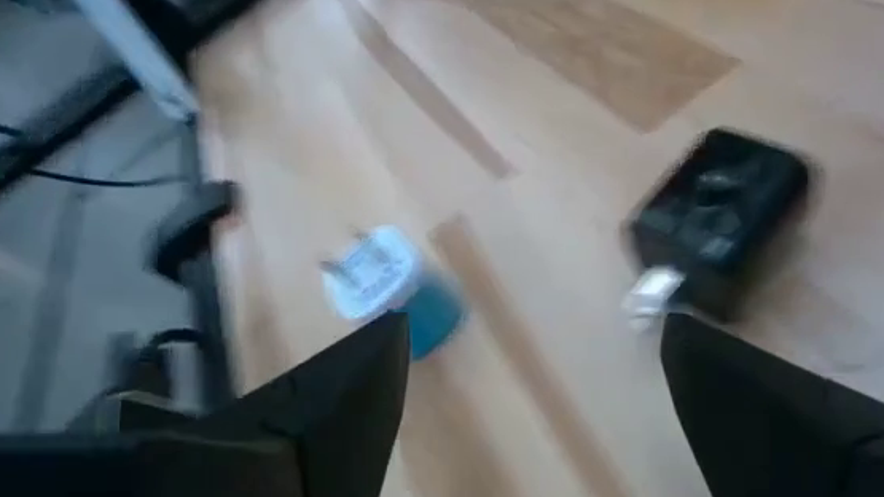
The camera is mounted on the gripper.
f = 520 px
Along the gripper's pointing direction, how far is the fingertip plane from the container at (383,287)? 0.045 m
